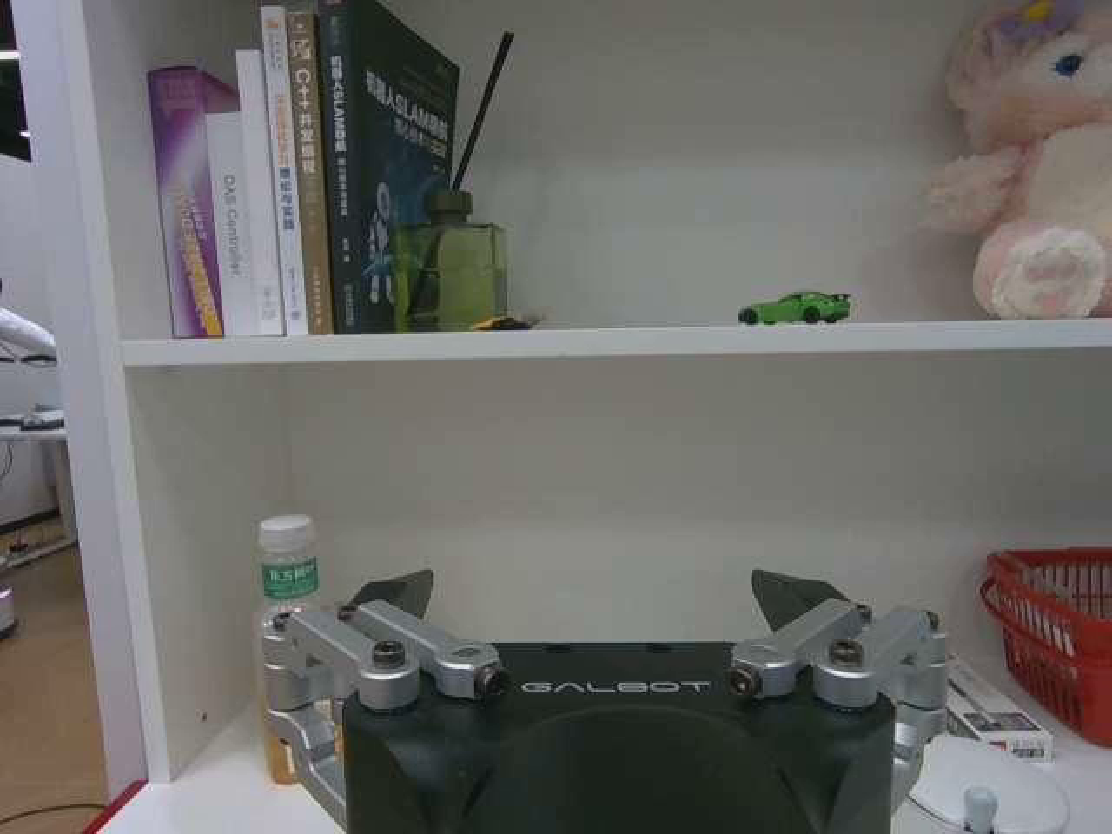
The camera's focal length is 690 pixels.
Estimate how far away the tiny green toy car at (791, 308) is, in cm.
49.5
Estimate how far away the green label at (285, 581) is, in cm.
50.2
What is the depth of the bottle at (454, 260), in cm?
58.7
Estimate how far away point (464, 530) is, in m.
0.73
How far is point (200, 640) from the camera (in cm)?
57.0
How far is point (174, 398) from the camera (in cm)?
54.2
